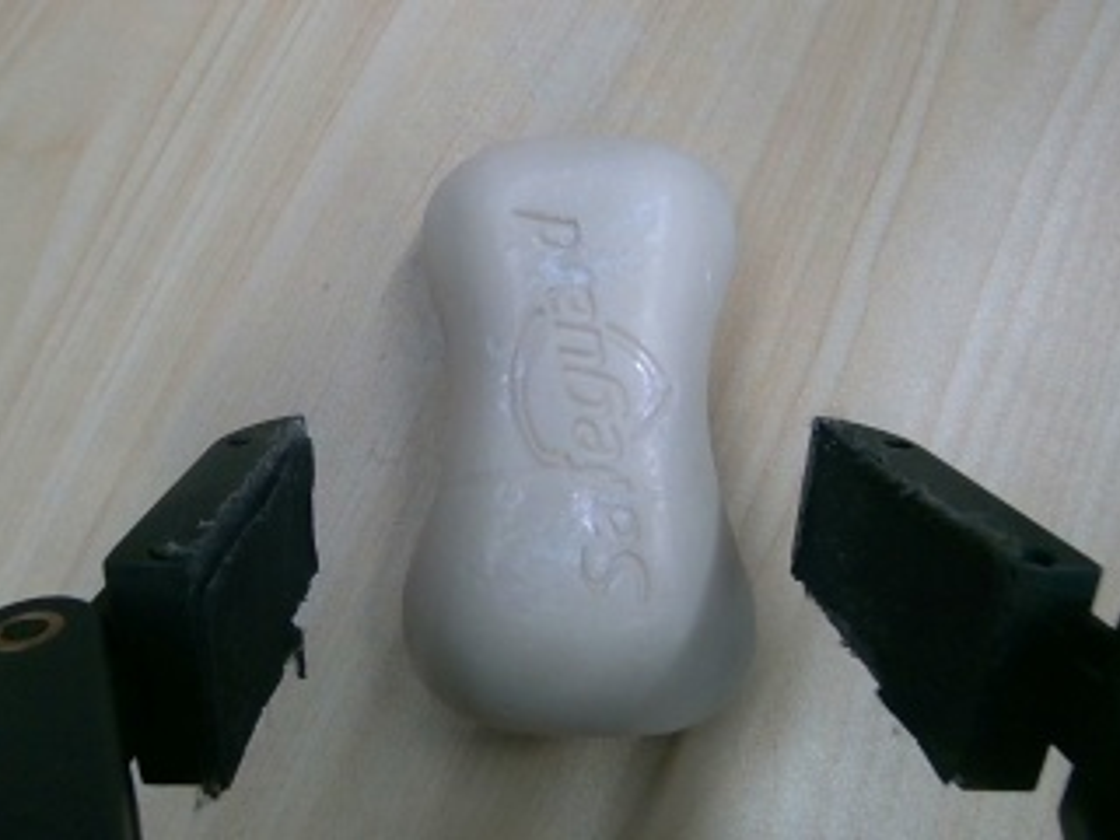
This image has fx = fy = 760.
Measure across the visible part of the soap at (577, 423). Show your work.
Actual size ~ 8.8 cm
Edge pixels: (577, 138), (577, 733)
Apparent size = 733 - 138 = 595 px
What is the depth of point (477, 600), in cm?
10.1
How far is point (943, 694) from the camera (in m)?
0.072
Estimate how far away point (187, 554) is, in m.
0.066
